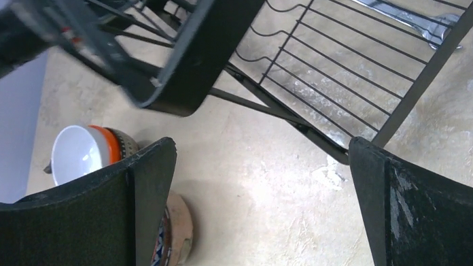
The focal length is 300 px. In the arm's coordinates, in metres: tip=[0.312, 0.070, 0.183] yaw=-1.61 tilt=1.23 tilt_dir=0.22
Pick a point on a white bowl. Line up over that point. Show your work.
White bowl: pixel (80, 152)
Going straight down, the gripper lands at: (365, 164)
Gap right in the picture ≈ -0.379 m
Gap up in the picture ≈ 0.027 m
Picture right, in the arm's axes = (cos(yaw), sin(yaw)) = (cos(-1.61), sin(-1.61)) = (-0.039, -0.999)
Picture up, in the arm's axes = (-sin(yaw), cos(yaw)) = (0.999, -0.039)
Move = gap right × picture right + gap up × picture up = -0.379 × (-0.039, -0.999) + 0.027 × (0.999, -0.039) = (0.042, 0.378) m
Target = tip + move = (0.312, 0.070) + (0.042, 0.378) = (0.354, 0.448) m
Distance to move = √(0.042² + 0.378²) = 0.380 m
Lined up before the move (within 0.02 m)? 0.380 ≥ 0.02, so no
